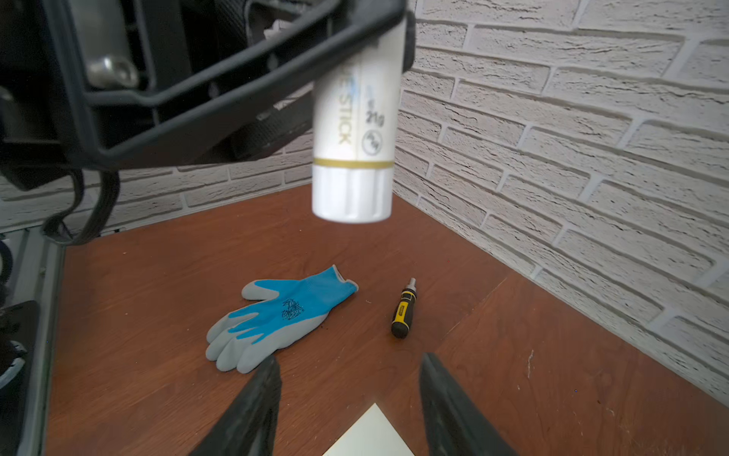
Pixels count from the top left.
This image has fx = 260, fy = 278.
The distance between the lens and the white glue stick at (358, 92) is 0.063 m.
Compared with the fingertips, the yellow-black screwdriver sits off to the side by 0.079 m right.
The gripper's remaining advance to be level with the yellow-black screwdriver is 0.208 m.
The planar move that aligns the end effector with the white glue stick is 0.003 m right and 0.086 m up.
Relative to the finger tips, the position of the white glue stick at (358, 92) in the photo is higher.
